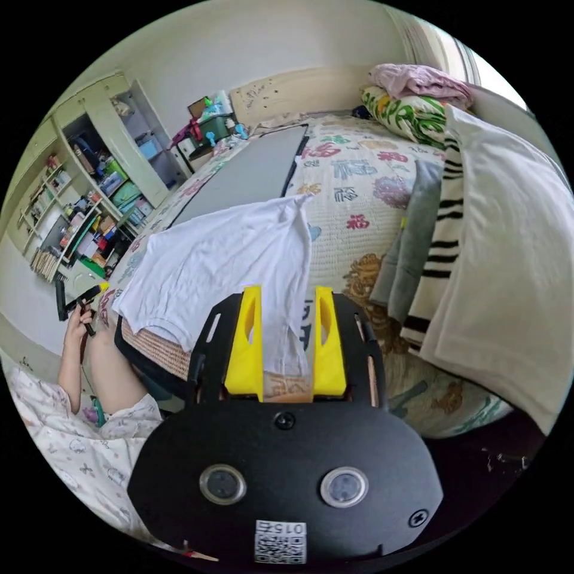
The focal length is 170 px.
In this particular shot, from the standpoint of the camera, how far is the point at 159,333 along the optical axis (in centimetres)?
42.0

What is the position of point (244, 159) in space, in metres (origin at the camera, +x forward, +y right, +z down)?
(0.957, -0.296, -0.933)

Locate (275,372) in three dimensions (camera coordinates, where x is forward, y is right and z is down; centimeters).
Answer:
(32.0, -2.1, 16.2)

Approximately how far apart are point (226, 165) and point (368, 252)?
122.3cm

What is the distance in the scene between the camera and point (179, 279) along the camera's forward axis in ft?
1.63

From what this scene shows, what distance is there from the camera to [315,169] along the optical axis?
0.63m

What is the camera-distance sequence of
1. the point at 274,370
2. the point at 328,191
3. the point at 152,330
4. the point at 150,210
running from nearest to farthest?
the point at 274,370
the point at 152,330
the point at 328,191
the point at 150,210

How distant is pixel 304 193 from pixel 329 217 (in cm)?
16.7

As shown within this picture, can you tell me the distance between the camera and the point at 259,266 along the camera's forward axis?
0.43 metres

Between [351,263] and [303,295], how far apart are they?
0.14 meters

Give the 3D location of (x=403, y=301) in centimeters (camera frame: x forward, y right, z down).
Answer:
(23.8, 19.3, 1.3)

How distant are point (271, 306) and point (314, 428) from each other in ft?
1.09

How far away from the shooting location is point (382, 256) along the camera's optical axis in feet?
1.18

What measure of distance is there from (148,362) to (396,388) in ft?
2.22

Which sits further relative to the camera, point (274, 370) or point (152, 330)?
point (152, 330)

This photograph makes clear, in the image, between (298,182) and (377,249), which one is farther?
(298,182)

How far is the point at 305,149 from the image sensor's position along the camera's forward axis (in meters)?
0.81

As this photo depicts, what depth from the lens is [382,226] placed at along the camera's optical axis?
15.71 inches

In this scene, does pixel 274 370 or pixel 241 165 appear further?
pixel 241 165

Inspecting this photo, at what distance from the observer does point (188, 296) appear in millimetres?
448

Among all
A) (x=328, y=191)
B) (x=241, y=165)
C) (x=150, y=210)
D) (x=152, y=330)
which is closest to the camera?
(x=152, y=330)

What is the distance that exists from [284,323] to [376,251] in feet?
0.91

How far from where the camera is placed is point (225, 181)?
2.630 ft
